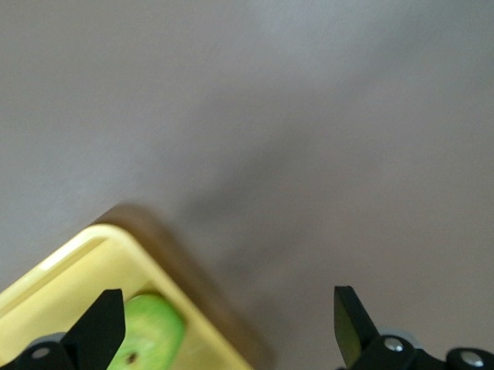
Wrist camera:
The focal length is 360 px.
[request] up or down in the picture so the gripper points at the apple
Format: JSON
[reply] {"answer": "down"}
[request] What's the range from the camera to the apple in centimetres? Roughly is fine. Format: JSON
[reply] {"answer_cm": 34}
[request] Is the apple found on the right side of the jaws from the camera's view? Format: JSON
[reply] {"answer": false}
